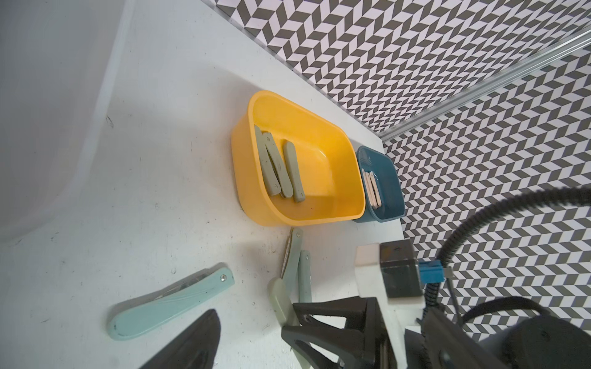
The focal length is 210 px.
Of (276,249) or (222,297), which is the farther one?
(276,249)

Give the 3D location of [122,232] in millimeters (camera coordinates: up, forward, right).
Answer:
(-31, 179, -163)

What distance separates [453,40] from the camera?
0.489 meters

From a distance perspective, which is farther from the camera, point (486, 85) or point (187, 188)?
point (486, 85)

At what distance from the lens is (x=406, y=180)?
0.821 meters

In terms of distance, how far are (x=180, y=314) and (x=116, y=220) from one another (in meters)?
0.097

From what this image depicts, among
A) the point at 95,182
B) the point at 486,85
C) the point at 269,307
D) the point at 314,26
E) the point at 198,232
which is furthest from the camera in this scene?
the point at 486,85

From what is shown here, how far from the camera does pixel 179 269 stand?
20.4cm

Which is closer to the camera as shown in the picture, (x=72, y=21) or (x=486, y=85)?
(x=72, y=21)

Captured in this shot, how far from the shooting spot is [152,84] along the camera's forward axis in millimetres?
229

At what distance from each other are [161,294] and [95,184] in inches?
4.13

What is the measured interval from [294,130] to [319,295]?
0.269 meters

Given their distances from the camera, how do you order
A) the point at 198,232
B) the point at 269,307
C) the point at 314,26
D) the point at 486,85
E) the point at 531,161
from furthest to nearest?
the point at 486,85 → the point at 531,161 → the point at 314,26 → the point at 269,307 → the point at 198,232

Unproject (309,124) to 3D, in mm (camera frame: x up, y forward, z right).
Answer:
(115, 362, 0)

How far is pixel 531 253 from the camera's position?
0.589m

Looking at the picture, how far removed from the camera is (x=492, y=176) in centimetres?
65.0

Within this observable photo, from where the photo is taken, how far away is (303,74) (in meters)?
0.507

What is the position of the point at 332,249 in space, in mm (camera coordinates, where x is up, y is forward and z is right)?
(-101, 409, 46)

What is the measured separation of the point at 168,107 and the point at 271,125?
0.464 feet

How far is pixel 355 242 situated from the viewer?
484mm

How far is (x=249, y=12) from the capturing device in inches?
14.25

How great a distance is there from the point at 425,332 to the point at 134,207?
0.239 m

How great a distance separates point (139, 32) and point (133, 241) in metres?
0.218
